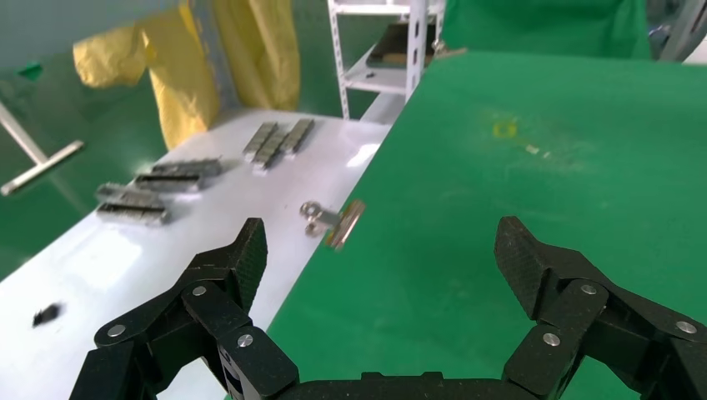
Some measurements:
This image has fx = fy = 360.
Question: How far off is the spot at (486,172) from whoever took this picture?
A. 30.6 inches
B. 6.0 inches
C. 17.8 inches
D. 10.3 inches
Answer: C

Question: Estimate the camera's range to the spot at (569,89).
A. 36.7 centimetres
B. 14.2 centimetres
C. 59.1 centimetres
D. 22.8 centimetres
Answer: C

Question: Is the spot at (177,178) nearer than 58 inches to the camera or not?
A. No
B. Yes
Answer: B

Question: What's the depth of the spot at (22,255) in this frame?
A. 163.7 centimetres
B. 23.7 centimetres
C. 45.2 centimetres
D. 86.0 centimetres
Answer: A

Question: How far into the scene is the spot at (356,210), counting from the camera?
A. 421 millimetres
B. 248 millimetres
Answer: A

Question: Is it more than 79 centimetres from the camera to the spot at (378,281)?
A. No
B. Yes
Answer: A

